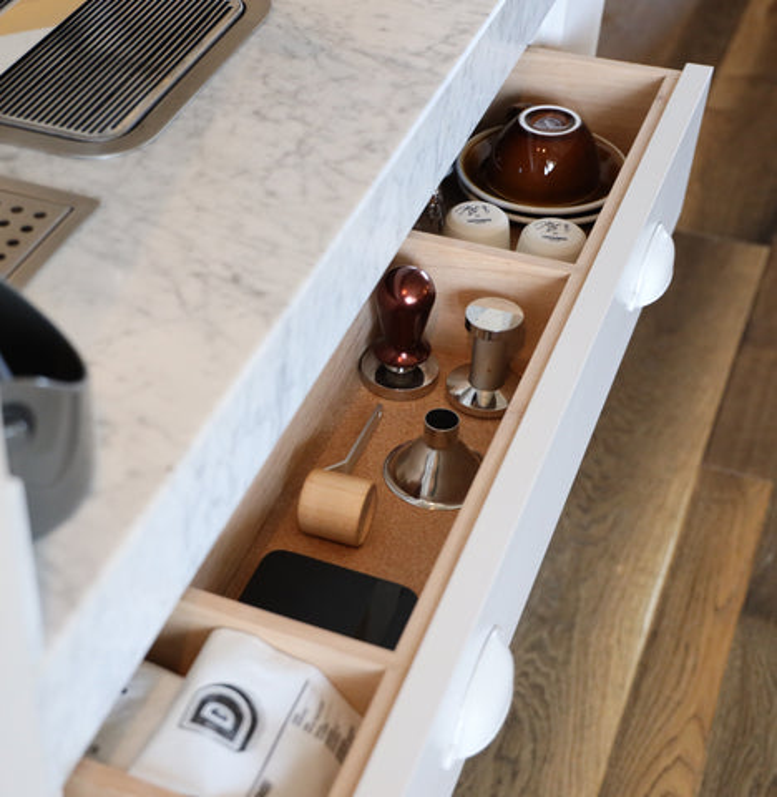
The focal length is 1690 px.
* **Euclidean distance the stainless steel funnel at pixel (x=434, y=465) to the brown ceramic espresso cup at pixel (x=543, y=158):** 29.1 centimetres
* **sensor-to-coffee distributor tool at pixel (x=341, y=495) distance:** 113.7 centimetres
* **range to the stainless steel funnel at pixel (x=434, y=465):** 117.9 centimetres
* **the brown ceramic espresso cup at pixel (x=543, y=158) depth (from camera):** 132.5 centimetres
* **estimated depth of the copper coffee tamper at pixel (x=402, y=337):** 123.1 centimetres
* **distance from camera to the spot at pixel (x=244, y=233):** 98.5 centimetres
